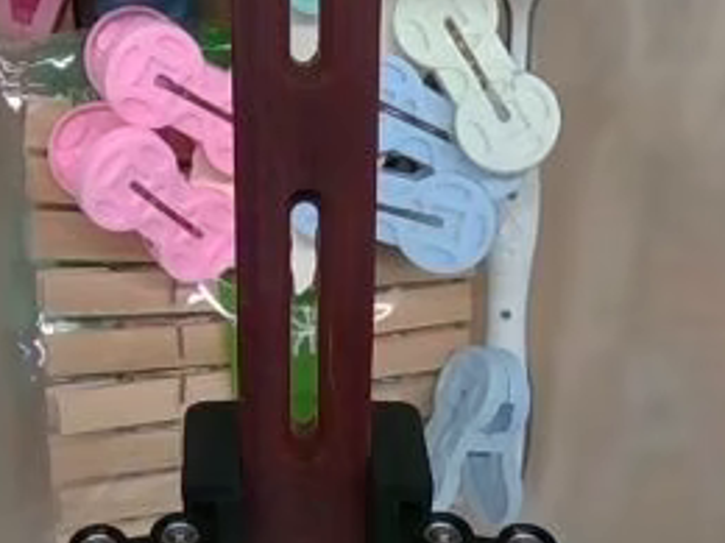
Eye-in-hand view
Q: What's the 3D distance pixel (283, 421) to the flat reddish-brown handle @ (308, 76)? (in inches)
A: 1.9 in
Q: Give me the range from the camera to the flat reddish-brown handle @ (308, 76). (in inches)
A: 5.9 in
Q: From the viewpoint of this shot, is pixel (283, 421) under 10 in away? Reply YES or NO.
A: YES
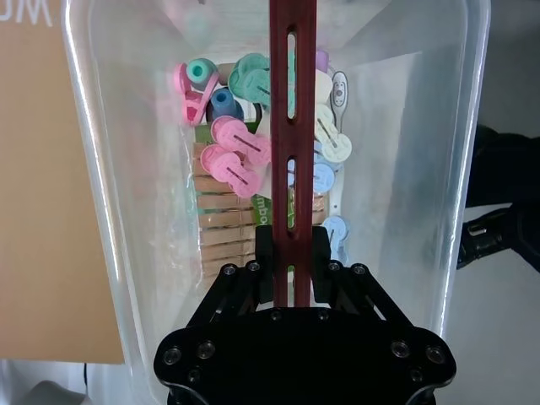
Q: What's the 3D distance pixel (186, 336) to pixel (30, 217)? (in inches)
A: 18.0 in
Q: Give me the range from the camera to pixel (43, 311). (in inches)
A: 19.2 in
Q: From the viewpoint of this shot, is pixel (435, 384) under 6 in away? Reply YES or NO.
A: YES
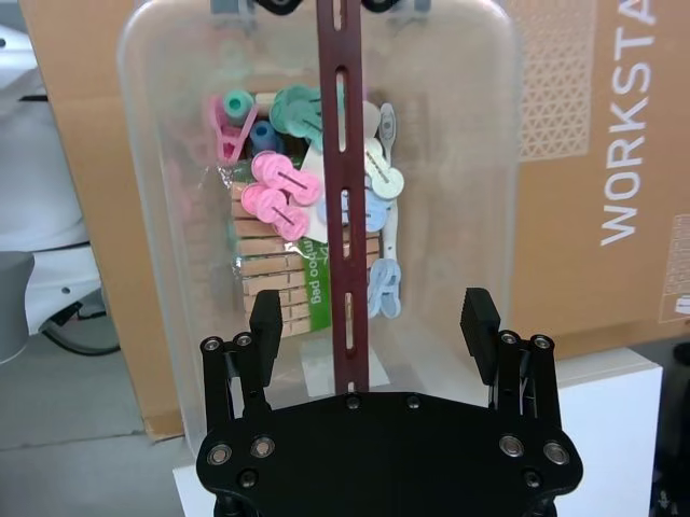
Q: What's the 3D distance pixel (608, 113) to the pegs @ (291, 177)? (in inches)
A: 12.2 in
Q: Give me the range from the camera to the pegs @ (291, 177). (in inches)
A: 12.1 in
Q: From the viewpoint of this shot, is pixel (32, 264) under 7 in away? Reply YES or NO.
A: NO
